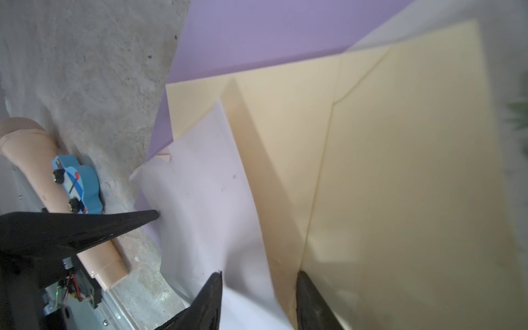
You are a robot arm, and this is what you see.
Q: If the gripper moved sideways into the cream paper envelope at pixel (400,171), which side of the gripper, right or left, would trail behind the contact, as the camera sees it?
A: left
Q: If the next step is backing off from the cream paper envelope at pixel (400,171), which way, right or left in the camera image, should the gripper head?
A: left
